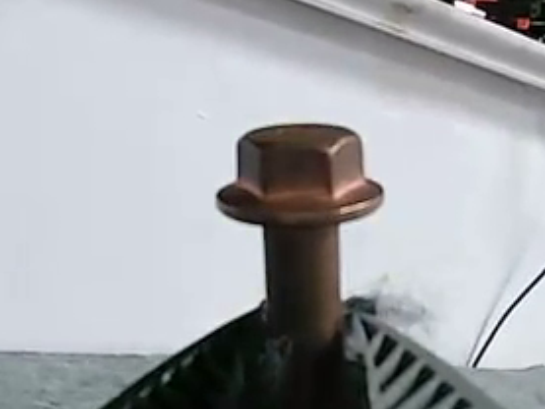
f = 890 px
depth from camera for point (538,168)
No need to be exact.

75 centimetres

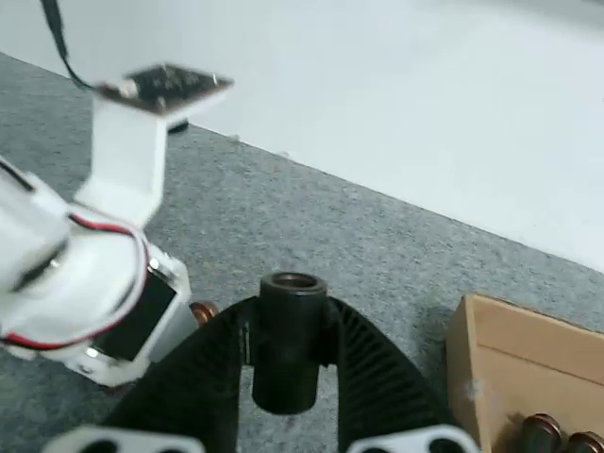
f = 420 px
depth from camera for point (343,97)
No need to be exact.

44 centimetres

